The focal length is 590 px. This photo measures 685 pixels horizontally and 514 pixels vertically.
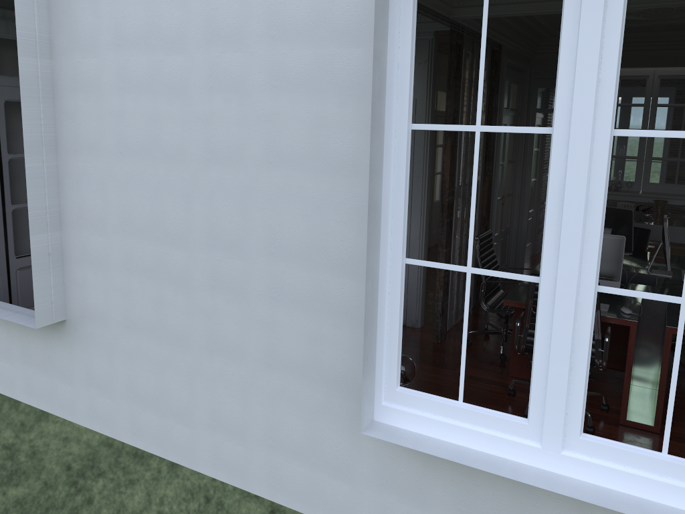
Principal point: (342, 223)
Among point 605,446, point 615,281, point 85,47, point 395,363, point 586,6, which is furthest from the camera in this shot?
point 615,281

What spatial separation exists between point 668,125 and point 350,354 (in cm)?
607

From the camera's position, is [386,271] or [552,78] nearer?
[386,271]

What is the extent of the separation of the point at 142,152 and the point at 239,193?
69 centimetres

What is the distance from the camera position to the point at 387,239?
2431 millimetres

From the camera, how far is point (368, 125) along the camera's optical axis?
255 cm

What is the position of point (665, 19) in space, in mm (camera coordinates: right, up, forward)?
(3092, 1954, 5673)

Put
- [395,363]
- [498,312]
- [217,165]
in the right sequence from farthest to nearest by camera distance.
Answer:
[498,312]
[217,165]
[395,363]

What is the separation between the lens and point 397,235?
2423 millimetres

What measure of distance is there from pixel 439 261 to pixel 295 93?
9.60 ft

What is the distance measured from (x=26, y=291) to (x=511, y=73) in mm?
5481

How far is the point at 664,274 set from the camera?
5.06 metres

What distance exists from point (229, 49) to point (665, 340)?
3.19 m

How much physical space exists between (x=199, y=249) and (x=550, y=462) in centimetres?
194

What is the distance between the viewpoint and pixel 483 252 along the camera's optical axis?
5.17m

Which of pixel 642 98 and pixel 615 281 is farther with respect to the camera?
pixel 642 98

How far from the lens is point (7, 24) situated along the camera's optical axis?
4.84 m

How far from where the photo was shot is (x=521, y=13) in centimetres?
438

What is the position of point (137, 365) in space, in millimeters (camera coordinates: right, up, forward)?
(-1207, -835, 3487)

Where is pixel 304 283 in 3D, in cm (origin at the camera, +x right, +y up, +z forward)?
(-18, -28, 283)

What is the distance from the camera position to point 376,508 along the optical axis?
280 centimetres

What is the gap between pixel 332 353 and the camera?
2.81 meters

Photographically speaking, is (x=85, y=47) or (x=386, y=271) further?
(x=85, y=47)
